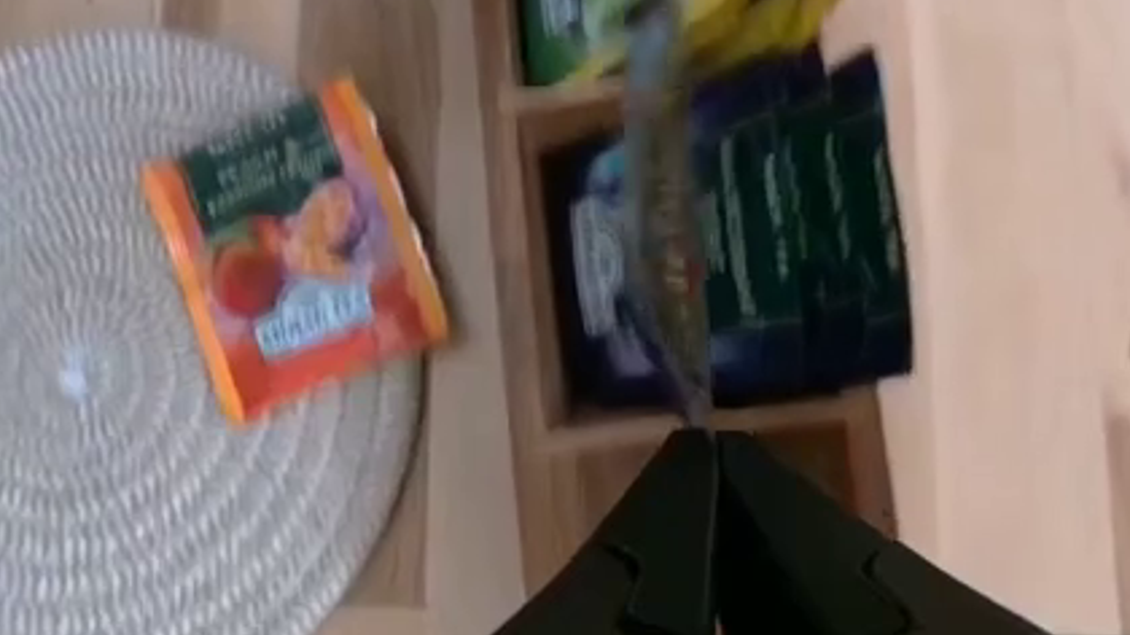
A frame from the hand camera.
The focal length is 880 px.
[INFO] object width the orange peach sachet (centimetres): 6.6
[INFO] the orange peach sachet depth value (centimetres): 23.6
